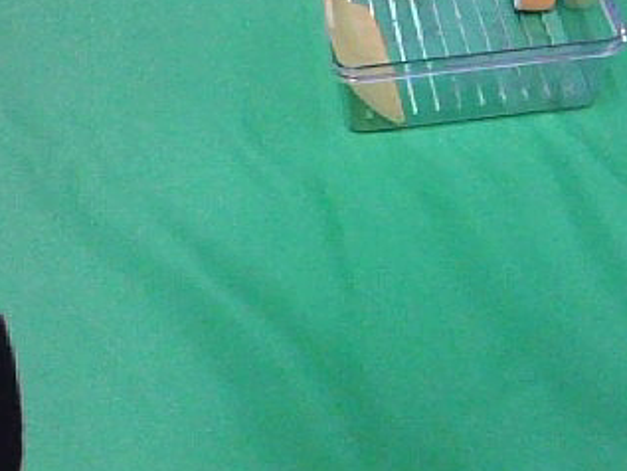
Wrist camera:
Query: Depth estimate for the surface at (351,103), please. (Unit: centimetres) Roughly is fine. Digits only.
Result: 44
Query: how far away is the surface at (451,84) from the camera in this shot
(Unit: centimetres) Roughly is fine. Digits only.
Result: 44
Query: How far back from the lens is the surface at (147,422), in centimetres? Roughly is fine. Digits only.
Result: 39
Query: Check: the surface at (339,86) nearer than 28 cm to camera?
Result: no
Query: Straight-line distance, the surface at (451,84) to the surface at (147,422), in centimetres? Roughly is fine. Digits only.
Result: 19
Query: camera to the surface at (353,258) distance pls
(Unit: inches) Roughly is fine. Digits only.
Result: 17
